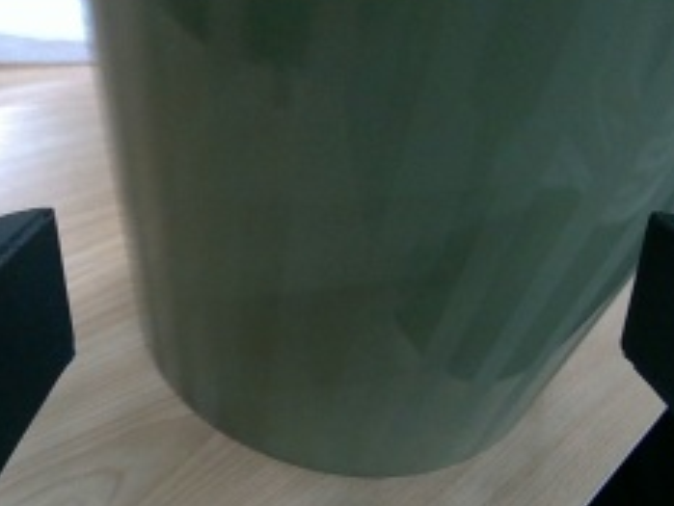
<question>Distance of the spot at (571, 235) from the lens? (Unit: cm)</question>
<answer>It's about 12.8 centimeters away.</answer>
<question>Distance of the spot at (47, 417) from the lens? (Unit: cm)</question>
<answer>It's about 19.7 centimeters away.</answer>
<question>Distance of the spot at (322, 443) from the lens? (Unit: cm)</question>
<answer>It's about 18.5 centimeters away.</answer>
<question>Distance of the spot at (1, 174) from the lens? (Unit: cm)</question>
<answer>It's about 28.9 centimeters away.</answer>
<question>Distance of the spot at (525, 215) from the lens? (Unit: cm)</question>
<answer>It's about 12.1 centimeters away.</answer>
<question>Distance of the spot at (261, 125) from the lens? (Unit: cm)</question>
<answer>It's about 11.7 centimeters away.</answer>
